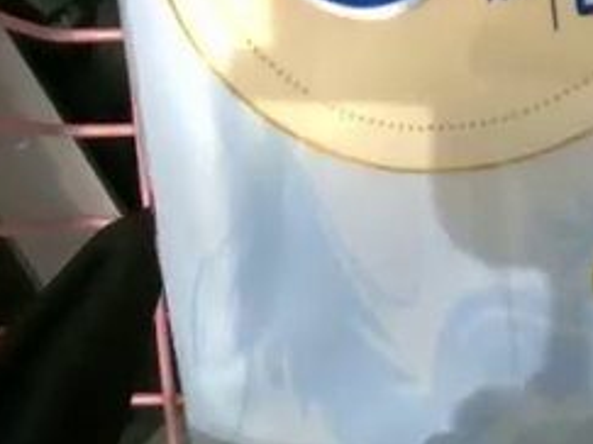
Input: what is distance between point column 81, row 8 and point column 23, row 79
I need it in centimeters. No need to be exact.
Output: 14 cm
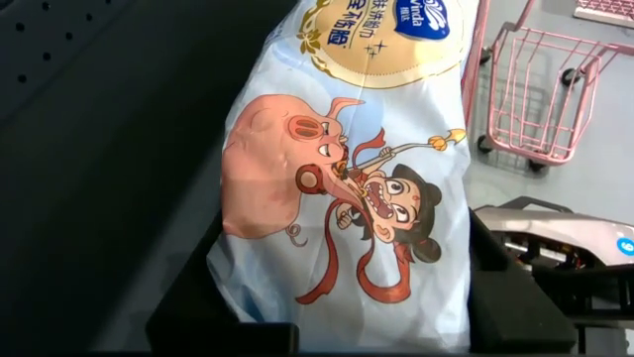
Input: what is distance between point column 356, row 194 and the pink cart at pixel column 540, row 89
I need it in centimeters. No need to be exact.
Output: 175 cm
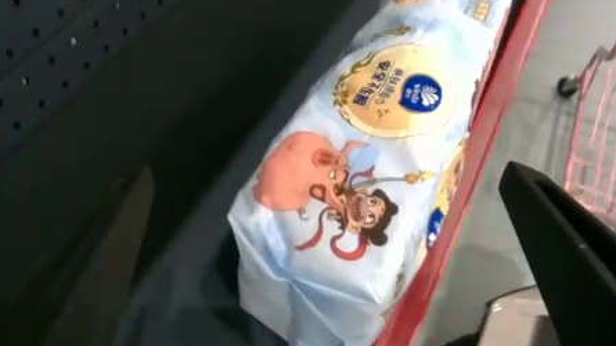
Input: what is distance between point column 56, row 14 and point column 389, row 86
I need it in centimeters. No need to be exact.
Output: 29 cm
